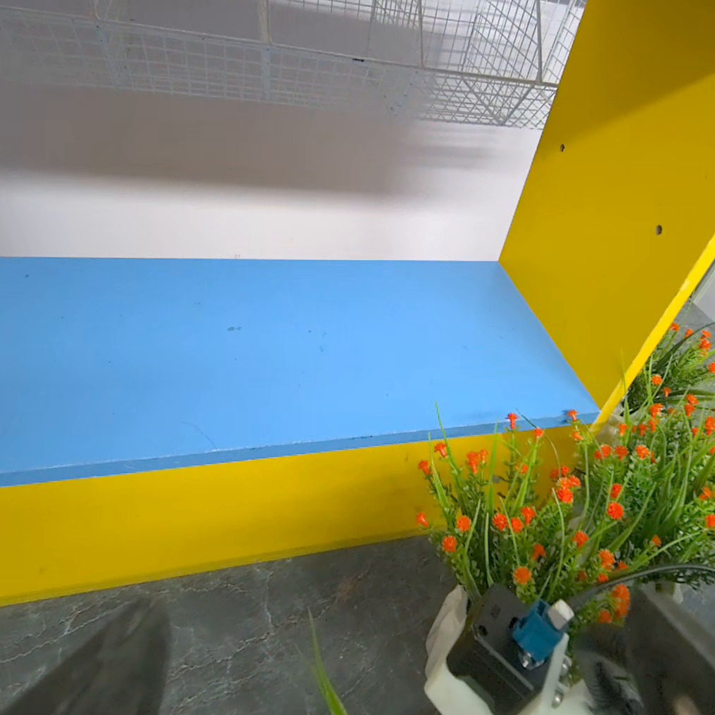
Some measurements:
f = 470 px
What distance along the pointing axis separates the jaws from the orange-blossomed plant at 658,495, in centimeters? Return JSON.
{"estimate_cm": 17.6}

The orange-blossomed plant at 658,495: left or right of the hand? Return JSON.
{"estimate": "right"}

